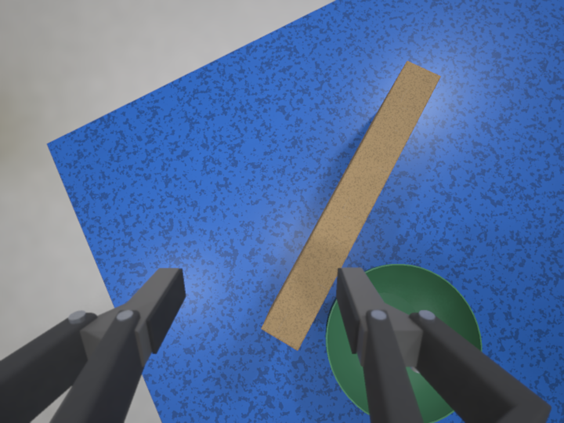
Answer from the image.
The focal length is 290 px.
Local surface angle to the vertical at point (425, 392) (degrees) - 34°
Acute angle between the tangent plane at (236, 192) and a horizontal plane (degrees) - 0°
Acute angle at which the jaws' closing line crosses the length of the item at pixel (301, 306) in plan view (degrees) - 61°
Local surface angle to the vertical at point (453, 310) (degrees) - 25°
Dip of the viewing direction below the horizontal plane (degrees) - 81°
